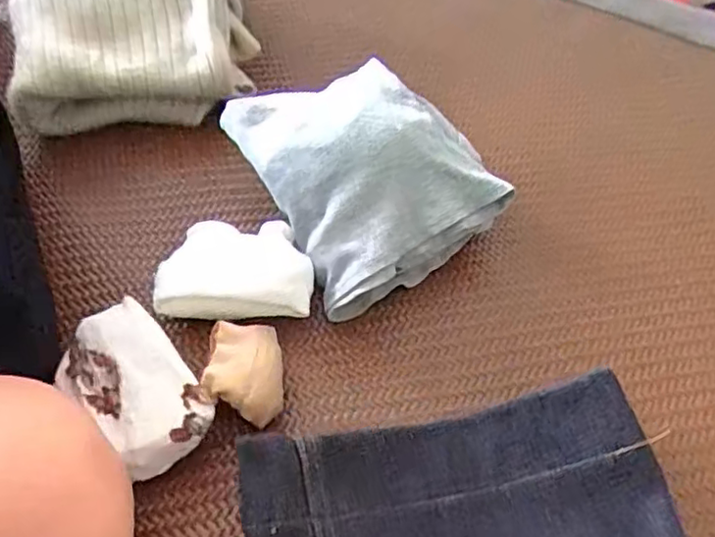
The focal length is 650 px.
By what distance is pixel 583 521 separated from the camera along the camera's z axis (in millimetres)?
324

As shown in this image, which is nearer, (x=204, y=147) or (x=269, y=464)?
(x=269, y=464)

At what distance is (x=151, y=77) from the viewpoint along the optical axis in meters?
0.502

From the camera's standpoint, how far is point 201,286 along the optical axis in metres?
0.400

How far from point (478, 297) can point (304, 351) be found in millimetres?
127

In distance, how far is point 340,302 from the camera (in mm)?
405

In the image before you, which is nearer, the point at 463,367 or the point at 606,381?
the point at 606,381

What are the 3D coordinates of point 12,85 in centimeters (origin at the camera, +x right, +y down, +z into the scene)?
(-25.9, -13.7, 48.8)

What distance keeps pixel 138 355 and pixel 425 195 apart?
203mm

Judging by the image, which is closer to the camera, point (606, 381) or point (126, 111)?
point (606, 381)

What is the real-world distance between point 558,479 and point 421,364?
0.113m

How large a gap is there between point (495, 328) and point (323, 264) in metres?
0.122

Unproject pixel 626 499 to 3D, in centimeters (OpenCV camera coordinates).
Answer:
(13.5, 11.5, 32.5)

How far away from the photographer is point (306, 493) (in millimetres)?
306

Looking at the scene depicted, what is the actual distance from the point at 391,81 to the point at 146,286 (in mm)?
227

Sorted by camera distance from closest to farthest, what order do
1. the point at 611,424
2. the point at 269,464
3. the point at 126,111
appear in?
the point at 269,464 < the point at 611,424 < the point at 126,111

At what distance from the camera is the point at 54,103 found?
1.639ft

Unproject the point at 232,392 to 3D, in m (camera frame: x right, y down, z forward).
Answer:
(-0.069, 0.069, 0.362)

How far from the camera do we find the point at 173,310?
40.3cm

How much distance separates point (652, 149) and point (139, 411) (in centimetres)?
46.1

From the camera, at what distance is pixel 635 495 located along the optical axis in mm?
325

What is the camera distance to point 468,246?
0.470 metres

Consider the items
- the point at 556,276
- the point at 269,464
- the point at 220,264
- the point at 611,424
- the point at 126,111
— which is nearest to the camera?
the point at 269,464
